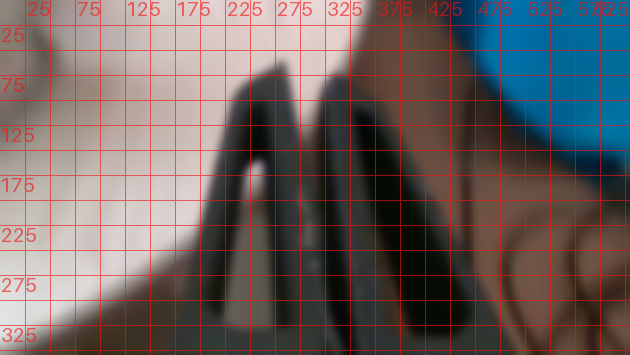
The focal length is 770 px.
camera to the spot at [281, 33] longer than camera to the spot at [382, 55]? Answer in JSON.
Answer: {"result": false}
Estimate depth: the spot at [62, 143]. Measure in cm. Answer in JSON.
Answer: {"result_cm": 32}
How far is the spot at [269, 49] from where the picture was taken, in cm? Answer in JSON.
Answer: {"result_cm": 36}
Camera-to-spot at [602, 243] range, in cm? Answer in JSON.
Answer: {"result_cm": 67}
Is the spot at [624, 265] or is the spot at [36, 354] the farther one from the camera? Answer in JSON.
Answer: {"result": "spot at [624, 265]"}
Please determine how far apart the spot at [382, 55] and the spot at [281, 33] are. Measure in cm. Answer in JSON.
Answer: {"result_cm": 42}
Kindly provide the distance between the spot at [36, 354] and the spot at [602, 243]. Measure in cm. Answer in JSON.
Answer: {"result_cm": 52}
